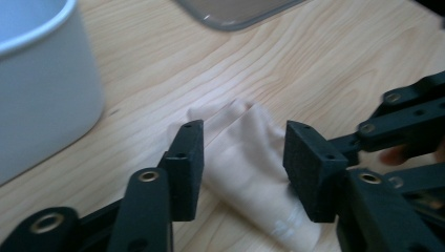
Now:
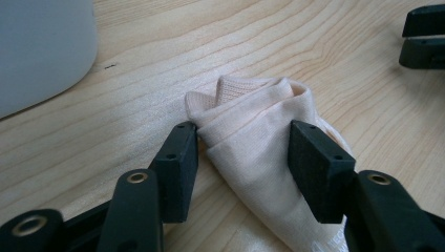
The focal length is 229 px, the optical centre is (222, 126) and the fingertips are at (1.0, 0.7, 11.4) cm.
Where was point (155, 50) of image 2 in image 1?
[146, 95]
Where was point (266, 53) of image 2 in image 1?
[233, 83]
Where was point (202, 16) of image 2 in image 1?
[179, 63]
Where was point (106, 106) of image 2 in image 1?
[113, 143]
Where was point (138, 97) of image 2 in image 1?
[136, 132]
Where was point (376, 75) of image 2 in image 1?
[329, 85]
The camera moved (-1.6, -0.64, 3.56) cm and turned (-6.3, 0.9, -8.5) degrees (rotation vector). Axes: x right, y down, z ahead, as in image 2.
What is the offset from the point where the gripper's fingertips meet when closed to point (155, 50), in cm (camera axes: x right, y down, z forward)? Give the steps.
Same point in image 1: (146, 95)
Lens distortion: small
With the camera's turn undone = (146, 95) rotated by (6.3, -0.9, 8.5) degrees = (148, 57)
Disparity in x = 148 − 155 = -7 px, too small to triangulate
Depth ≈ 12.7 cm
Right of the camera = (x − centre x) × depth ÷ focal length = (155 − 222) × 12.7 ÷ 229 = -3.7 cm
Down from the camera = (y − centre y) × depth ÷ focal length = (50 − 126) × 12.7 ÷ 229 = -4.2 cm
Offset = (right, down, depth) − fingertips = (-3.7, -4.2, 12.7) − (1.0, 0.7, 11.4) = (-4.7, -4.9, 1.3) cm
Is that point where the fingertips would close? no
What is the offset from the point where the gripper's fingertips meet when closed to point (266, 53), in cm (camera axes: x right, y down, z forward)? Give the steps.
Same point in image 1: (233, 83)
Lens distortion: small
With the camera's turn undone = (233, 83) rotated by (6.3, -0.9, 8.5) degrees = (238, 58)
Disparity in x = 238 − 266 = -28 px
Pixels from centre = 238 − 222 = 16 px
Depth = (focal length × move right − pixels from centre × move ahead) ÷ disparity = (229 × (-1.6) − 16 × 3.56) ÷ (-28) = (-366.4 − 56.96) ÷ (-28) = -423.36 ÷ (-28) = 15.1 cm
Right of the camera = (x − centre x) × depth ÷ focal length = (266 − 222) × 15.1 ÷ 229 = 2.9 cm
Down from the camera = (y − centre y) × depth ÷ focal length = (53 − 126) × 15.1 ÷ 229 = -4.8 cm
Offset = (right, down, depth) − fingertips = (2.9, -4.8, 15.1) − (1.0, 0.7, 11.4) = (1.9, -5.5, 3.7) cm
Is that point where the fingertips would close? no
